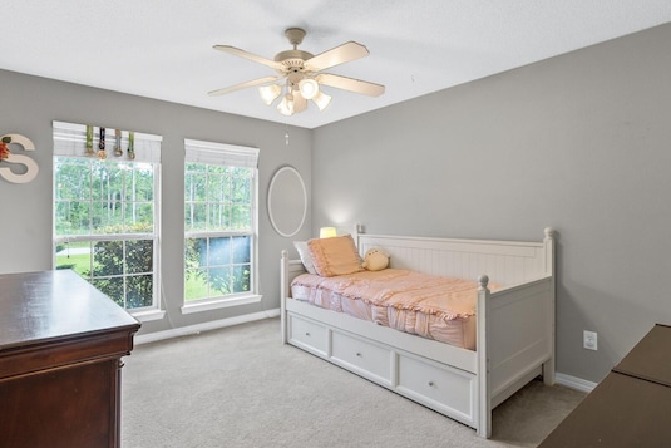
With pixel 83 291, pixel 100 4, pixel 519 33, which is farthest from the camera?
pixel 519 33

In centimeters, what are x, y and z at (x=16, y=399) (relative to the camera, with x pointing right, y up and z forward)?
(-74, -41, 93)

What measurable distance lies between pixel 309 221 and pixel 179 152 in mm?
1794

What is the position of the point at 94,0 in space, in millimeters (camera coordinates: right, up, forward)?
(-1257, 1166, 2044)

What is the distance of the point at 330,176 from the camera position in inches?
188

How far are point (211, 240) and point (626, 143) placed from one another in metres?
3.67

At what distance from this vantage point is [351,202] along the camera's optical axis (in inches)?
177

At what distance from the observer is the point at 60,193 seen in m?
3.36

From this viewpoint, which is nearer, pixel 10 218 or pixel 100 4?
pixel 100 4

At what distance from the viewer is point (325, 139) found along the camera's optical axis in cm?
483

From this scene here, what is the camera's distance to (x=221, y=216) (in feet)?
14.2

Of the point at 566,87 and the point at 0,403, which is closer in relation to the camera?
the point at 0,403

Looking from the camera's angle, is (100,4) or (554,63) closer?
(100,4)

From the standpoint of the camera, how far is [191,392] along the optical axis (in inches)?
108

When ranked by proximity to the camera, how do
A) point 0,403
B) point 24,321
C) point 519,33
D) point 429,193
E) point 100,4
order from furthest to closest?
point 429,193, point 519,33, point 100,4, point 24,321, point 0,403

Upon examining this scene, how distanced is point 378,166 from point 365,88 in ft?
5.79

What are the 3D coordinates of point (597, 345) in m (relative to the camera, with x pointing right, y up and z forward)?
(1.74, -0.81, 2.69)

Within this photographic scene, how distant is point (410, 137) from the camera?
385 cm

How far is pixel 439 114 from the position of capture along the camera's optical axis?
3.59 m

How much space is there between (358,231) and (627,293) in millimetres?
2456

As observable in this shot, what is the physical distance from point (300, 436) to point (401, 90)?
2.82 m

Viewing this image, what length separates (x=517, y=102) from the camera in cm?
304

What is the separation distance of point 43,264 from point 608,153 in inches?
169
